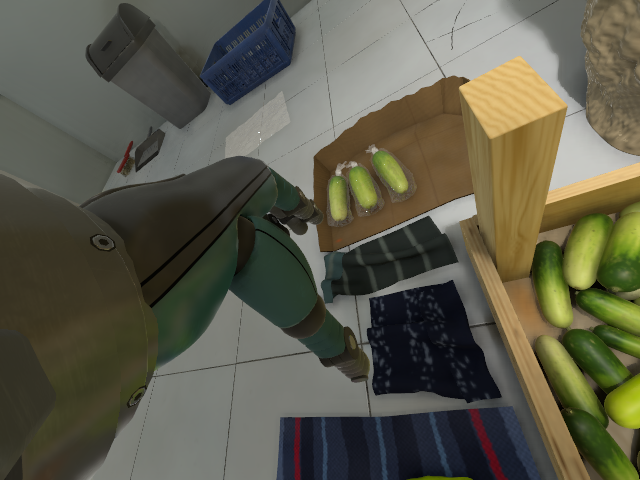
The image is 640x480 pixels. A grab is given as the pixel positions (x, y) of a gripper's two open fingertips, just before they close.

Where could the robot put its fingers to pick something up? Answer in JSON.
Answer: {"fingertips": [[376, 251], [382, 271]]}

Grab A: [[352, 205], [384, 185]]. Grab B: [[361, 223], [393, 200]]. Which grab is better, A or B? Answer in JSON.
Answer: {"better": "A", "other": "slips"}

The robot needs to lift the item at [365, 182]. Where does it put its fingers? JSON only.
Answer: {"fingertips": [[352, 197], [378, 182]]}

